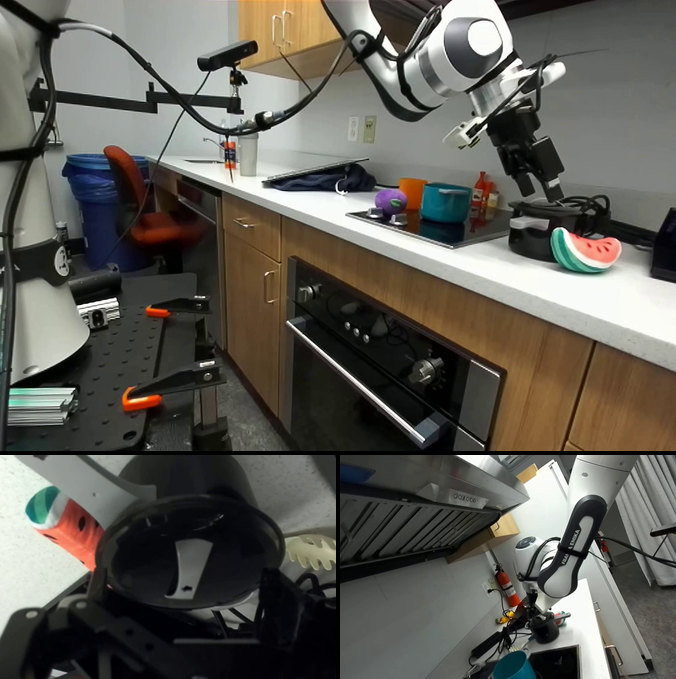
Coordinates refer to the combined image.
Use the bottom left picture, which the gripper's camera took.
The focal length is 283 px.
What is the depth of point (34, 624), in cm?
10.2
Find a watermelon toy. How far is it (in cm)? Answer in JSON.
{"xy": [65, 532], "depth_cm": 19.6}
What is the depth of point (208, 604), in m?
0.20
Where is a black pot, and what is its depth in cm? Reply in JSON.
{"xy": [188, 470], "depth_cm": 17.8}
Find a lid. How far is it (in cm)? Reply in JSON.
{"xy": [158, 555], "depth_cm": 16.2}
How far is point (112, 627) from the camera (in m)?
0.09
